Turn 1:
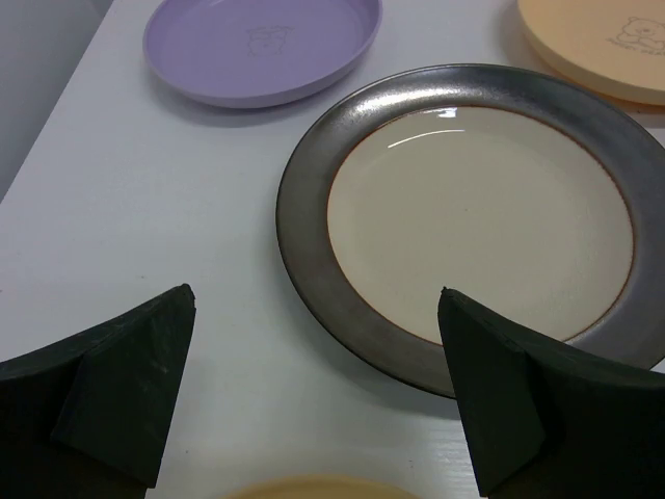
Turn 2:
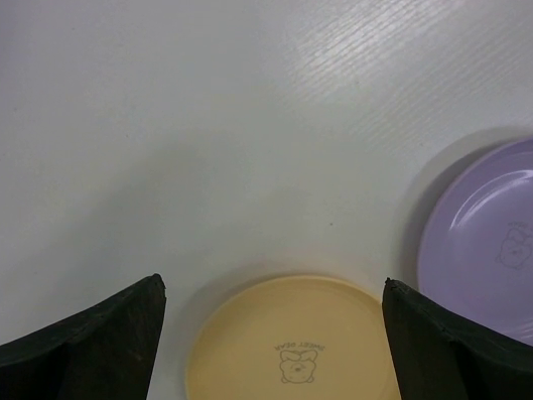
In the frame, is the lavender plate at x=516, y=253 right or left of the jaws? Right.
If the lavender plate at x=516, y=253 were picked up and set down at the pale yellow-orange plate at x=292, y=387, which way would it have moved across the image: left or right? Left.
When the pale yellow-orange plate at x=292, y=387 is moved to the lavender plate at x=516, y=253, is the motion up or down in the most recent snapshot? Up.
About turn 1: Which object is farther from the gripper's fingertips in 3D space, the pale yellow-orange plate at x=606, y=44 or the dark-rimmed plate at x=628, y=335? The pale yellow-orange plate.
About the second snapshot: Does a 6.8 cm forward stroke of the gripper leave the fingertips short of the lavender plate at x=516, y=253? Yes.
